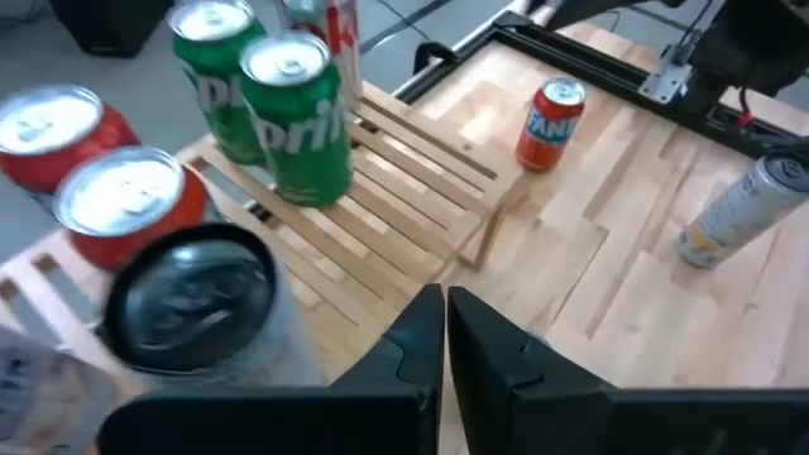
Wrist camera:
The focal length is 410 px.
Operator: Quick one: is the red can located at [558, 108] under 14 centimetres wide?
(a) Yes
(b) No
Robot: a
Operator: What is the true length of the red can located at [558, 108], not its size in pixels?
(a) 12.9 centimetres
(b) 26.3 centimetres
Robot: a
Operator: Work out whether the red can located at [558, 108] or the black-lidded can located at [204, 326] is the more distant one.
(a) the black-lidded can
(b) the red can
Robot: b
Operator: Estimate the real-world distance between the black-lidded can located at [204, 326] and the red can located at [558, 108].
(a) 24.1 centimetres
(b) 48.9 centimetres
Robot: b
